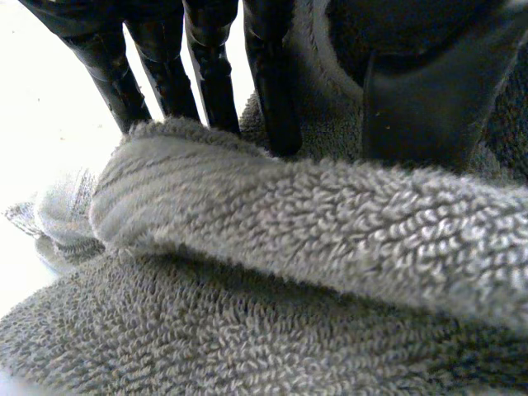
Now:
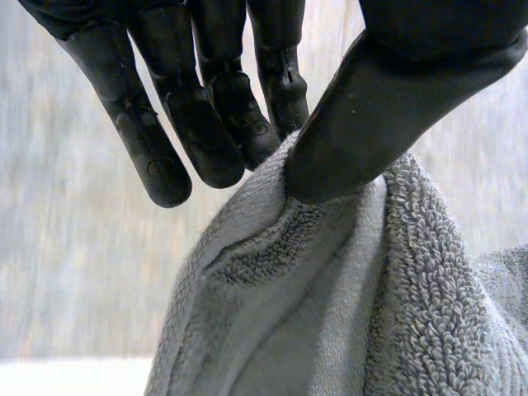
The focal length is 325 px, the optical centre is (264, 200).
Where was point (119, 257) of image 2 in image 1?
[32, 27]
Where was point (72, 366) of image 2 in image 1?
[6, 139]
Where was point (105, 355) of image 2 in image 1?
[39, 132]
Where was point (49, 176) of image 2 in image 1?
out of view
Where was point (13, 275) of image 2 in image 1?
out of view
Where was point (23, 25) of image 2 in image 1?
out of view
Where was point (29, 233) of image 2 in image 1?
out of view
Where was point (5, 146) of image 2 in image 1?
out of view
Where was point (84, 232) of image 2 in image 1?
out of view
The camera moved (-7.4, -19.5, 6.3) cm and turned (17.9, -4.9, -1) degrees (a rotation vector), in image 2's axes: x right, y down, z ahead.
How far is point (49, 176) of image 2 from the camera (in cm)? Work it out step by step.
Same point in image 1: out of view, so can't triangulate
Depth by eye ≈ 49.0 cm
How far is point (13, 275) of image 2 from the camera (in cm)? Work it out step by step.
Same point in image 1: out of view, so can't triangulate
Depth by eye ≈ 48.2 cm
